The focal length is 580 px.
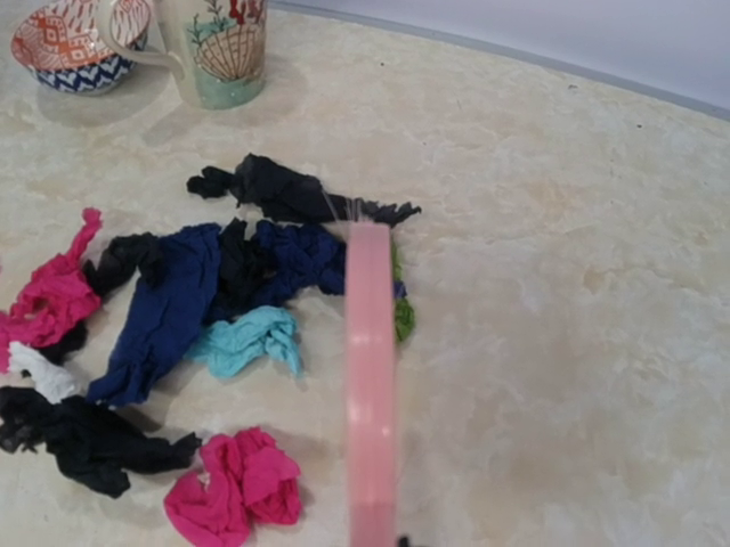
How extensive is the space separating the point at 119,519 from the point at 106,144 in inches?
11.23

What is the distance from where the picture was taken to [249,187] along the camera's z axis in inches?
15.61

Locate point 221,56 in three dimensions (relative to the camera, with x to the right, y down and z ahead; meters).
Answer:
(-0.102, -0.162, 0.412)

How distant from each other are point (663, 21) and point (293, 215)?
0.396 metres

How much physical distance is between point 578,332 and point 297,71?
31.9cm

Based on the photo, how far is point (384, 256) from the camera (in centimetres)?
13.8

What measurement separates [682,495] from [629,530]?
1.74 inches

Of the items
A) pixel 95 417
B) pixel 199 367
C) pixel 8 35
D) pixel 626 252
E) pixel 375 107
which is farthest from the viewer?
pixel 8 35

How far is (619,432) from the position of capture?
12.98 inches

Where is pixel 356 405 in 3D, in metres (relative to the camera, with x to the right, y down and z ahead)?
(-0.001, 0.026, 0.113)

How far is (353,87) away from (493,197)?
159 millimetres

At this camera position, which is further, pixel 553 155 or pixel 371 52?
pixel 371 52

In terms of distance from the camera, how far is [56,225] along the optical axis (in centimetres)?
38.6

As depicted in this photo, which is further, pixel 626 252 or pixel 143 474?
pixel 626 252

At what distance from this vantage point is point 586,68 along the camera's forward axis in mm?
536

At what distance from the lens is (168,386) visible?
328 millimetres

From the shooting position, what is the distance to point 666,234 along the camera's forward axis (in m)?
0.419

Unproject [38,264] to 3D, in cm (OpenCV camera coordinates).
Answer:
(-21.9, -0.6, 36.7)

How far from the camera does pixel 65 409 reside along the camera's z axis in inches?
10.64

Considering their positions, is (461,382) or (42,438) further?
(461,382)

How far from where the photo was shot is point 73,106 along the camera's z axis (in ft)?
1.491

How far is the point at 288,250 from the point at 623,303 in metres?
0.231

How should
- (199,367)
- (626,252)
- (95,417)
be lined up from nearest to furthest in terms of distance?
(95,417) < (199,367) < (626,252)
